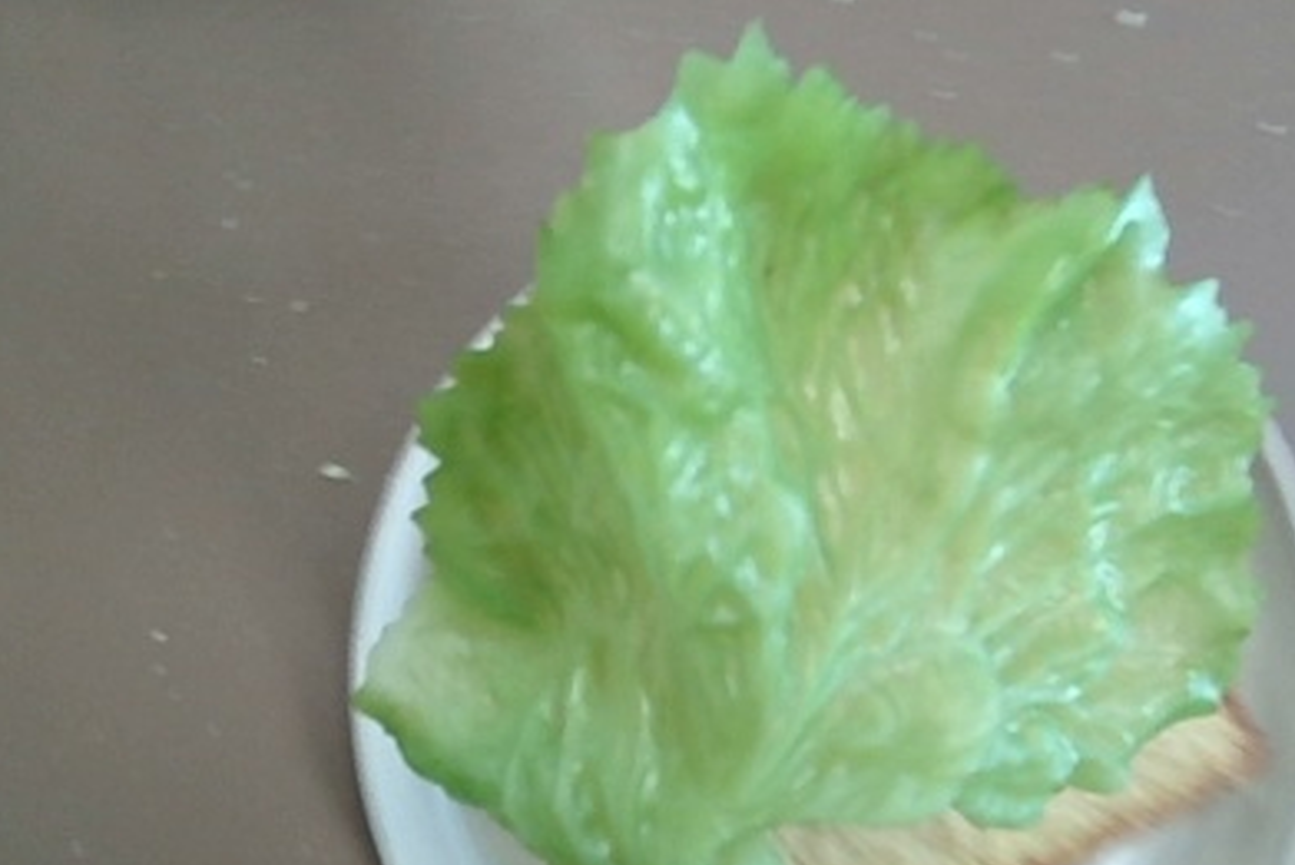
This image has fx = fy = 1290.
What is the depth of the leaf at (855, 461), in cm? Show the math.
Actual span ≈ 10.3 cm
Edge pixels: (447, 790), (1160, 218)
Apparent span = sqrt((1160 - 447)^2 + (790 - 218)^2) = 914 px
Distance from the camera = focal length * actual span / apparent span = 1290 * 10.3 / 914 = 14.5 cm
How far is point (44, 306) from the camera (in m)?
0.254
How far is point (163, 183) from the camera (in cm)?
26.2
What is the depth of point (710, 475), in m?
0.136
